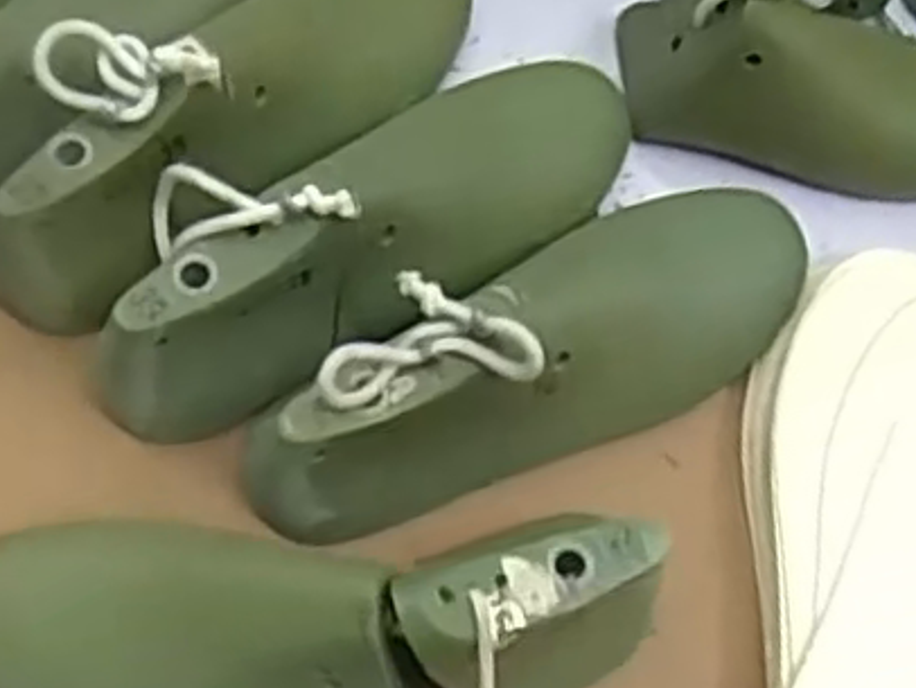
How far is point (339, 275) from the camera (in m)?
0.488
